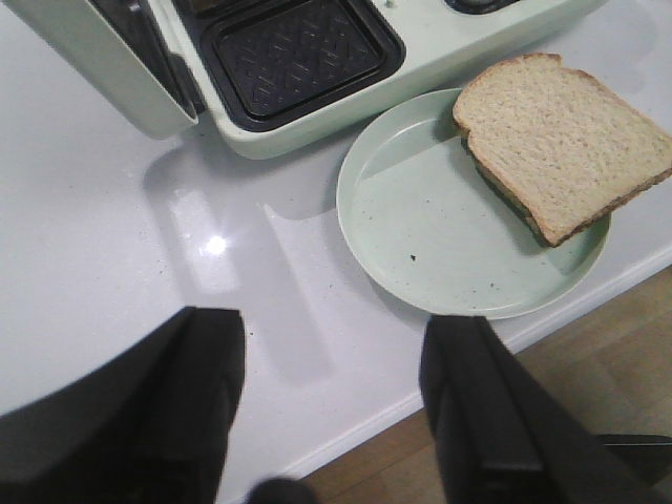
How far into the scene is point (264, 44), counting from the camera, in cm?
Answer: 40.2
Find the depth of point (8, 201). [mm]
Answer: 433
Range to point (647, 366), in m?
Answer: 1.049
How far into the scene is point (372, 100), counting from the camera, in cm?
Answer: 37.9
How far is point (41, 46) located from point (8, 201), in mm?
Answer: 180
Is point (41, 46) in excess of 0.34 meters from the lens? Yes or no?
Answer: Yes
